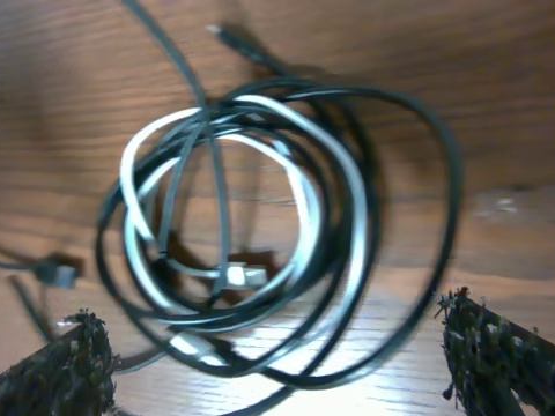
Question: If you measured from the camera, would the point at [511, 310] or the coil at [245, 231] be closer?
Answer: The point at [511, 310].

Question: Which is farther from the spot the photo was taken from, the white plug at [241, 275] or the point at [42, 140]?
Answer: The point at [42, 140].

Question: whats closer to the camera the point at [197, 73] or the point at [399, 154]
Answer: The point at [399, 154].

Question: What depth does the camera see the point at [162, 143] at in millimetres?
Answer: Roughly 187 mm.

